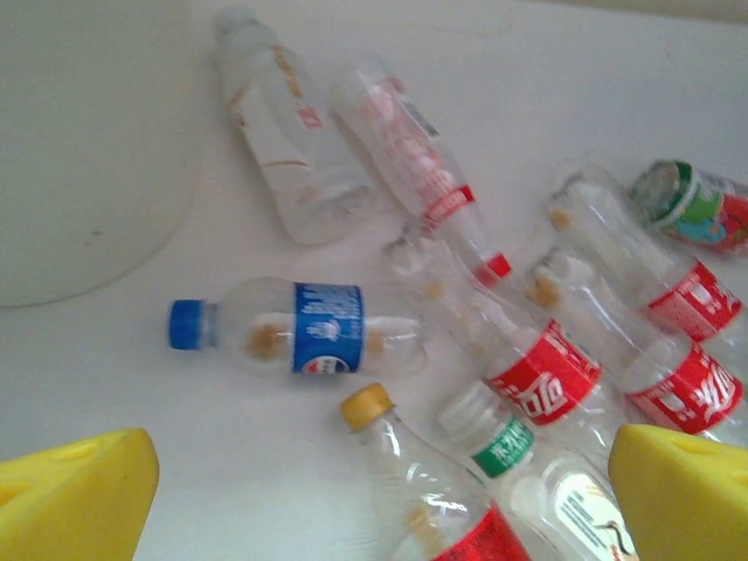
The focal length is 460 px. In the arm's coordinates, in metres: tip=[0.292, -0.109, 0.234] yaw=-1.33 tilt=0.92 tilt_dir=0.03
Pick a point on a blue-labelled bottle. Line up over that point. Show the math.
Blue-labelled bottle: at (329, 331)
Where the gripper would land: (294, 482)
Gap right in the picture ≈ 0.010 m
Gap up in the picture ≈ 0.079 m
Picture right, in the arm's axes = (cos(yaw), sin(yaw)) = (cos(-1.33), sin(-1.33)) = (0.238, -0.971)
Picture up, in the arm's axes = (-sin(yaw), cos(yaw)) = (0.971, 0.238)
Move = gap right * picture right + gap up * picture up = 0.010 * (0.238, -0.971) + 0.079 * (0.971, 0.238) = (0.079, 0.009) m
Target = tip + move = (0.292, -0.109) + (0.079, 0.009) = (0.371, -0.100) m
Distance to move = sqrt(0.079^2 + 0.009^2) = 0.080 m
Lined up before the move (within 0.02 m)? 0.080 >= 0.02, so no
